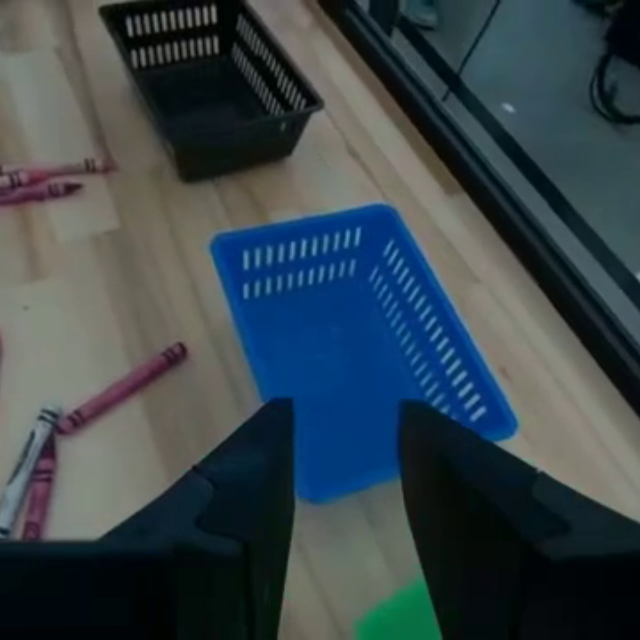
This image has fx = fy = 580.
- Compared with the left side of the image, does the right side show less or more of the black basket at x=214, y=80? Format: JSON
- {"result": "less"}
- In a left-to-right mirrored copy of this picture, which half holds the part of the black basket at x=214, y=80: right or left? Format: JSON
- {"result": "right"}
